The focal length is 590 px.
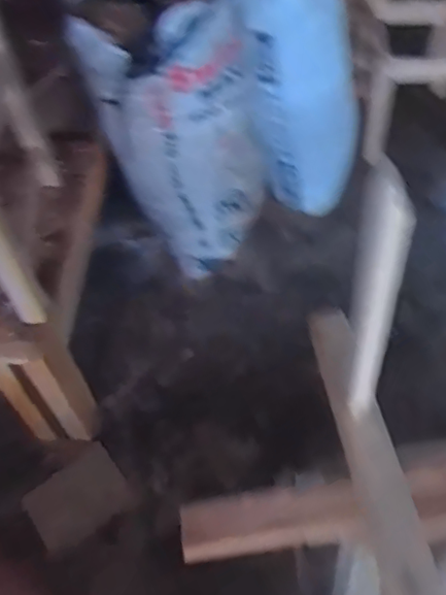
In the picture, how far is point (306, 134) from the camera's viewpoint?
1856 millimetres

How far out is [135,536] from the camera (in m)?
1.506

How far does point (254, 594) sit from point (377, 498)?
91.0 centimetres

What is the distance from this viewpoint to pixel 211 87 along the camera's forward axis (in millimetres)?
1478

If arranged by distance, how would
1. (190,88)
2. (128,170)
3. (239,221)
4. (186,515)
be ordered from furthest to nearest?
(239,221) > (128,170) > (190,88) > (186,515)

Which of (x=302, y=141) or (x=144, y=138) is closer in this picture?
(x=144, y=138)

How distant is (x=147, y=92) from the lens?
1.421 m

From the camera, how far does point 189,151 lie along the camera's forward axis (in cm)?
161.4

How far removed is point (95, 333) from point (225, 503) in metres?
1.204

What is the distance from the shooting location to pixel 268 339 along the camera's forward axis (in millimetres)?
1780

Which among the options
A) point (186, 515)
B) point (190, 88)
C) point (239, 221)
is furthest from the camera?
point (239, 221)

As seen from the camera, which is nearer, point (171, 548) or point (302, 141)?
point (171, 548)

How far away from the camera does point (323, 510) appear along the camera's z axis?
68.6 centimetres

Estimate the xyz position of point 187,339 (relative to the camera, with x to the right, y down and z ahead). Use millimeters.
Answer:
(-104, 124, 1813)

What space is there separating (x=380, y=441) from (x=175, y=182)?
1152mm

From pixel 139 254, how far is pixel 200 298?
13.49 inches

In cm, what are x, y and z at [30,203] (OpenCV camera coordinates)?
(-45.0, -22.1, 140.2)

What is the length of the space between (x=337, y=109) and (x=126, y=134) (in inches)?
27.73

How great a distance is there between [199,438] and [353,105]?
45.00 inches

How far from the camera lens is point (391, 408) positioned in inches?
71.71

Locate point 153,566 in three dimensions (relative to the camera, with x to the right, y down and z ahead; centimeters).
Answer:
(-16.1, 63.6, 149.7)

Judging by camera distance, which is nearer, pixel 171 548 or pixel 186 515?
pixel 186 515

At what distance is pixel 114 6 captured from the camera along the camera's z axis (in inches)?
61.97
